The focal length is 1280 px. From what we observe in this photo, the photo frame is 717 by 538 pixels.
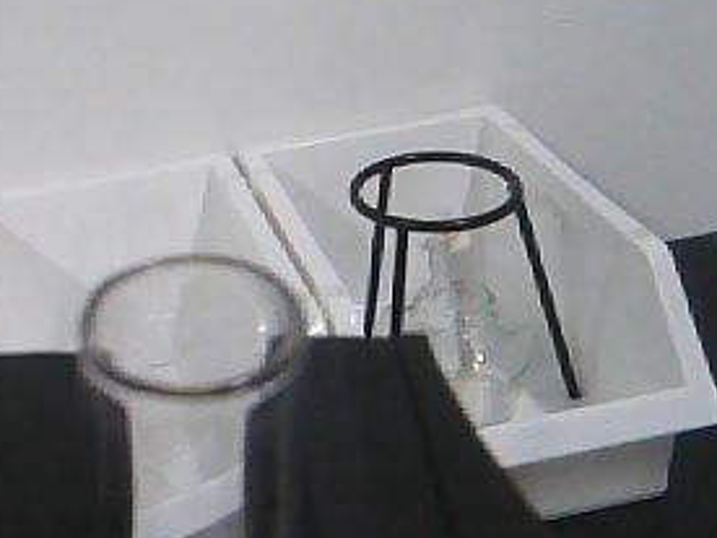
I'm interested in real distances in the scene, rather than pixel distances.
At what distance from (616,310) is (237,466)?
546 millimetres

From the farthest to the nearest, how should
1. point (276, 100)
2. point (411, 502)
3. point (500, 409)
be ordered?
point (276, 100)
point (500, 409)
point (411, 502)

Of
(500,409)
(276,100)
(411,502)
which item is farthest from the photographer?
(276,100)

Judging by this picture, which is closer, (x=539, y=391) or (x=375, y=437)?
(x=375, y=437)

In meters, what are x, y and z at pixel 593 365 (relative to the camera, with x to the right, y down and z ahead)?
(0.115, 0.046, 0.665)

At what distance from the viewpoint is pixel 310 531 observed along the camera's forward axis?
9.1cm

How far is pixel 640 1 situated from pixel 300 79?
0.206 metres

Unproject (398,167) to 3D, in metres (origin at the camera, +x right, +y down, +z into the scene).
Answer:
(0.021, -0.052, 0.668)

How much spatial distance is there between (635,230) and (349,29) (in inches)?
7.75

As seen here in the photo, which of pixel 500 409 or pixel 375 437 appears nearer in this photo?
pixel 375 437

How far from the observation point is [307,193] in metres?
0.722

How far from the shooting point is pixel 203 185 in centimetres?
71.4

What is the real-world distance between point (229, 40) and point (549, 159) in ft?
0.599

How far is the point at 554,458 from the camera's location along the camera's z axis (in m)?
0.573

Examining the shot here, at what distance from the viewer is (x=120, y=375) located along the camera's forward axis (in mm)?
106

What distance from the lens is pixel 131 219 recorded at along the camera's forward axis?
0.710 metres

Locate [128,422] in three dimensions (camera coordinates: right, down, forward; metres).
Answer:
(-0.019, 0.012, 0.103)

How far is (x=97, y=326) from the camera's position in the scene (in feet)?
0.355

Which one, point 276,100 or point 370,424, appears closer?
point 370,424

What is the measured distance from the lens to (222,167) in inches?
27.84

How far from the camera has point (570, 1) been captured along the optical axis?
29.33 inches

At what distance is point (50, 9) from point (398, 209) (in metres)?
0.212

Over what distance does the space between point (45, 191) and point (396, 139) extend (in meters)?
0.205
